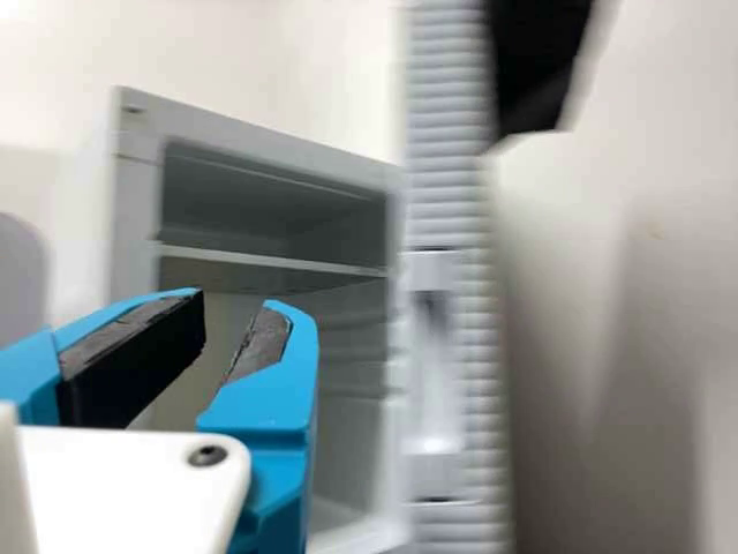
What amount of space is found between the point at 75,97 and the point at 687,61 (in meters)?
0.493

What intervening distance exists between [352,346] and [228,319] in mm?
94

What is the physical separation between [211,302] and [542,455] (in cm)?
31.5

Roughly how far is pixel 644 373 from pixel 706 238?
109 mm

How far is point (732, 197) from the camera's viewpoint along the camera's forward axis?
36.4 cm

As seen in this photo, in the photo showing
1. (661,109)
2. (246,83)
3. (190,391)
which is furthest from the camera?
(246,83)

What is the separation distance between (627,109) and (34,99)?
48.5 cm

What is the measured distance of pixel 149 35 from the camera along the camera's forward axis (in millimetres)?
487

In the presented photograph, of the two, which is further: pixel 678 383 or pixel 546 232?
pixel 546 232

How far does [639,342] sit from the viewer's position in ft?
1.328

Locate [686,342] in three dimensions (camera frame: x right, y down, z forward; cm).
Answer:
(23.1, 4.8, 37.9)

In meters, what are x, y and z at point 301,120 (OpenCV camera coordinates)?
(-0.071, -0.165, 0.554)

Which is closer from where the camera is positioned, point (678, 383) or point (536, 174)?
point (678, 383)

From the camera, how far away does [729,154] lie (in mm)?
368

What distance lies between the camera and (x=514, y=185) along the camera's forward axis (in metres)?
0.502

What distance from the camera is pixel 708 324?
370mm

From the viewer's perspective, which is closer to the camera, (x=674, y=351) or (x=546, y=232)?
(x=674, y=351)

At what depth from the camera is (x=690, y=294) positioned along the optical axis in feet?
1.248

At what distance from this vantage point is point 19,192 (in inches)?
15.85

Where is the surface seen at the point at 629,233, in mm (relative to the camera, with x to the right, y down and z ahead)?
(208, -34, 418)

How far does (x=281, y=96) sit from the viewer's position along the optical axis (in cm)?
54.8

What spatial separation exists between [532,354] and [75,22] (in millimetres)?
499

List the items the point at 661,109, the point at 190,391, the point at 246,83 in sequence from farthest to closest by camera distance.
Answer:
the point at 246,83, the point at 661,109, the point at 190,391
